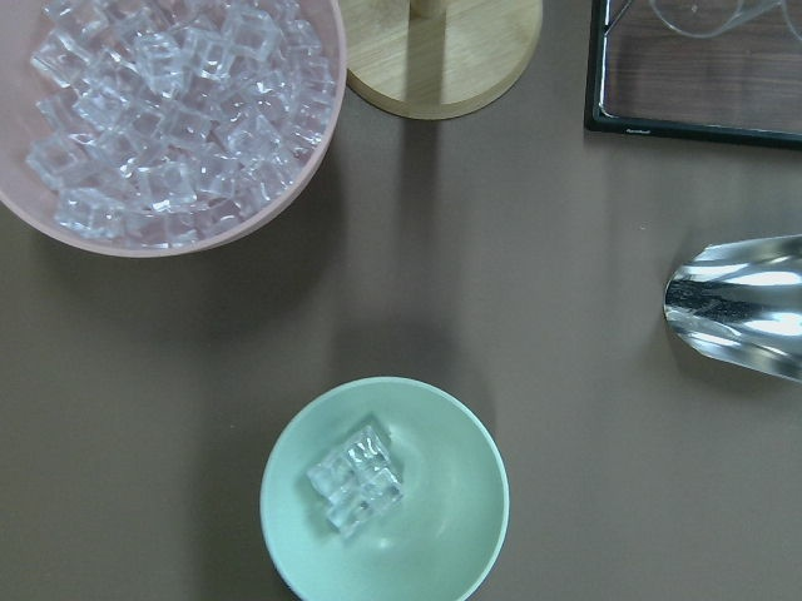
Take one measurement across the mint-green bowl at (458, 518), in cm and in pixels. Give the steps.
True span ≈ 13.4 cm
Opposite edges: (261, 488), (508, 488)
Span in pixels = 508 − 261 = 247 px
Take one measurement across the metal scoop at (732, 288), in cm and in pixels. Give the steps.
True span ≈ 7.3 cm
Opposite edges: (732, 243), (732, 363)
Span in pixels = 363 − 243 = 120 px
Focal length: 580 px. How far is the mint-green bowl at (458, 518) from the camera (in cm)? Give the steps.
Depth = focal length × true span / span in pixels = 580 × 13.4 / 247 = 31.5 cm
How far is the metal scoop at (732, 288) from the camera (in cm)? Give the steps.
Depth = focal length × true span / span in pixels = 580 × 7.3 / 120 = 35.3 cm
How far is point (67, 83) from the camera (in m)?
0.320
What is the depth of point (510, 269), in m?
0.365
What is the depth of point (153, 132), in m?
0.328
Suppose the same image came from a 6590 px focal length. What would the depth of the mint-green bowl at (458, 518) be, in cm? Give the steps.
Depth = focal length × true span / span in pixels = 6590 × 13.4 / 247 = 357.5 cm
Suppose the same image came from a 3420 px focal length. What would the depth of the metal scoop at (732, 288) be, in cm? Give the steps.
Depth = focal length × true span / span in pixels = 3420 × 7.3 / 120 = 208.1 cm
